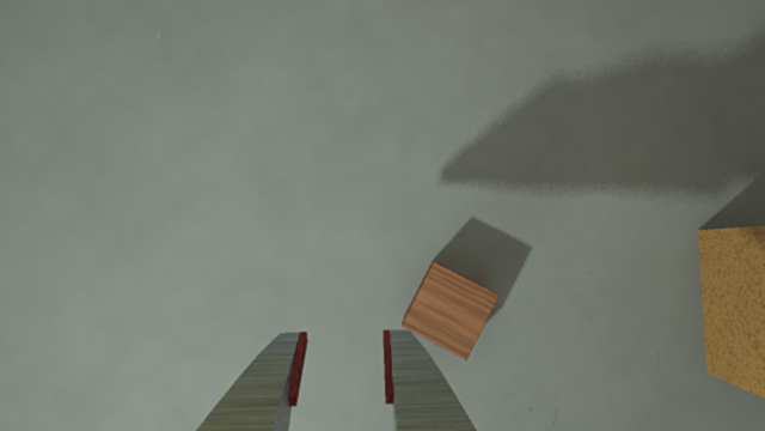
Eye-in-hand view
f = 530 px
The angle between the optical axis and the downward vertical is 6°.
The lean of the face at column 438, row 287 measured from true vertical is 90°.
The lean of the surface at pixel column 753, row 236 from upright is 0°.
